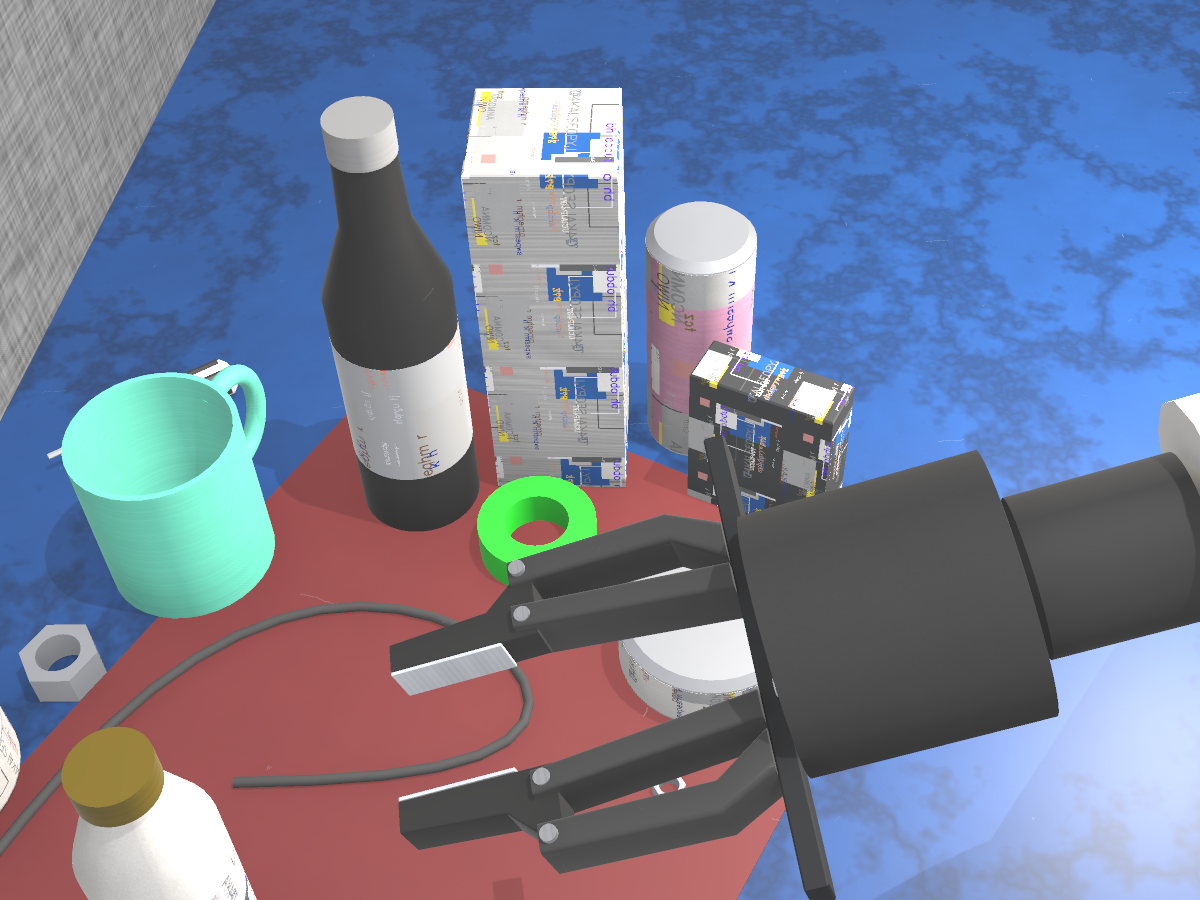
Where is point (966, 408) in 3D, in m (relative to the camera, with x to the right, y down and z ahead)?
(0.198, -0.022, 0.820)

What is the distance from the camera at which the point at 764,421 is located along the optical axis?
71.5 centimetres

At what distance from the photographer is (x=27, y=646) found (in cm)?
70.9

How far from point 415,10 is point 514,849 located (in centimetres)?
68.0

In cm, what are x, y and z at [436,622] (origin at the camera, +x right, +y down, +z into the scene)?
(-7.9, 8.3, 72.9)

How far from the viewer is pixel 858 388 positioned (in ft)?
2.731

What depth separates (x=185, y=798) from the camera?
51.9 cm

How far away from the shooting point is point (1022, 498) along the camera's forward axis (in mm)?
376

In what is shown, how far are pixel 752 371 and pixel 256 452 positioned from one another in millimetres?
277

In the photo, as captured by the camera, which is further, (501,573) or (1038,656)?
(501,573)

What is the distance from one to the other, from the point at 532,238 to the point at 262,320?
0.276 m

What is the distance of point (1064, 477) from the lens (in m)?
0.784

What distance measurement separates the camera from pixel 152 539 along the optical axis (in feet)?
2.278

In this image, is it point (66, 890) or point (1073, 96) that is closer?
point (66, 890)

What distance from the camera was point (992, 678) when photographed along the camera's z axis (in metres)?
0.354

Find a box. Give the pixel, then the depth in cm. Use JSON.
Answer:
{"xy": [551, 279], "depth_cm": 68.4}

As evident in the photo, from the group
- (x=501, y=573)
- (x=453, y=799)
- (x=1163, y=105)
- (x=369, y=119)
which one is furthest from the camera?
(x=1163, y=105)

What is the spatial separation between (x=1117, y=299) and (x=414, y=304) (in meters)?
0.434
